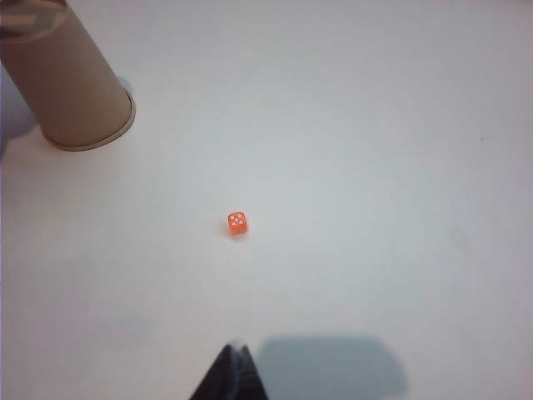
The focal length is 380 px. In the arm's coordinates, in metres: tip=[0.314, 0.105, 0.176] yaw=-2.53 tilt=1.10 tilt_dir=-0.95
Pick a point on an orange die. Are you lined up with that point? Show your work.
Orange die: pixel (236, 218)
Where the gripper would land if it went straight down: (257, 396)
Offset right in the image ≈ -0.019 m
Offset up in the image ≈ 0.107 m
Image right, in the arm's axes = (cos(yaw), sin(yaw)) = (cos(-2.53), sin(-2.53)) = (-0.819, -0.574)
Image up, in the arm's axes = (-sin(yaw), cos(yaw)) = (0.574, -0.819)
Move = offset right × image right + offset up × image up = -0.019 × (-0.819, -0.574) + 0.107 × (0.574, -0.819) = (0.077, -0.077) m
New position = tip + move = (0.314, 0.105) + (0.077, -0.077) = (0.391, 0.028) m
Distance to move = √(0.077² + (-0.077)²) = 0.109 m
Lined up (within 0.02 m)? 0.109 ≥ 0.02, so no
